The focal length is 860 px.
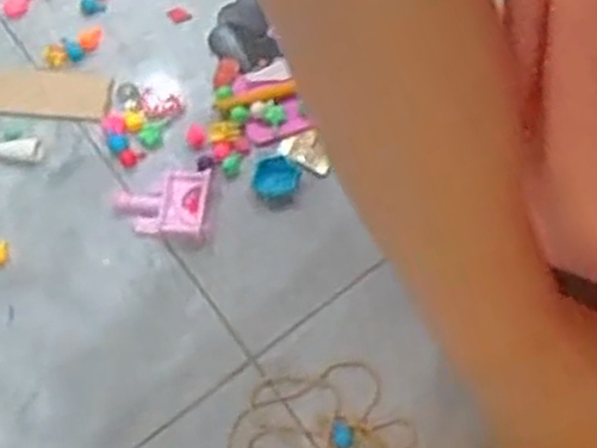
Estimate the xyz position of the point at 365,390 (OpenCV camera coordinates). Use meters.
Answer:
(0.039, 0.094, 0.490)

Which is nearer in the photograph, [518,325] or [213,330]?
[518,325]

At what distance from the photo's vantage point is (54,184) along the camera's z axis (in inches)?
21.72

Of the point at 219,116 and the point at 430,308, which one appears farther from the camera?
the point at 219,116

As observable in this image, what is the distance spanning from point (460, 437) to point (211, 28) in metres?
0.305

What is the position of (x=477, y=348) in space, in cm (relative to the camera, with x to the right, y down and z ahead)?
(7.6, 5.3, 36.2)

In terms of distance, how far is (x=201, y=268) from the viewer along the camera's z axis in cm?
52.2

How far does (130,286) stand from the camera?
52.4cm

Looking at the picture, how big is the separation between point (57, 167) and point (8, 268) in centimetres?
6.9

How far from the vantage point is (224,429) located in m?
0.493

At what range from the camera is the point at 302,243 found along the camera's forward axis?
53.2cm

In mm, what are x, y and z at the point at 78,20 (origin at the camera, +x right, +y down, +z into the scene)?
(-143, -134, 588)

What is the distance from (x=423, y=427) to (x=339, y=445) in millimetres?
48

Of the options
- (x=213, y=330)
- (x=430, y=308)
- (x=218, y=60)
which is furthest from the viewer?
(x=218, y=60)

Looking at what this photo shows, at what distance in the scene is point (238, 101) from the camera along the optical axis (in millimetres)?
548

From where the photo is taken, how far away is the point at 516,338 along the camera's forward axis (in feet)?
1.195

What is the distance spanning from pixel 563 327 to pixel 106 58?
35.1 cm

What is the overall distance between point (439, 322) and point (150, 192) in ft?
0.800

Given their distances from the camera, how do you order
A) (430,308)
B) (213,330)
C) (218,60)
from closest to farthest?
(430,308) < (213,330) < (218,60)

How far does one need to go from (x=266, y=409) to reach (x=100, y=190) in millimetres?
169

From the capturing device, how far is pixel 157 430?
0.497 m

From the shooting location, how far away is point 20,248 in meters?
0.537
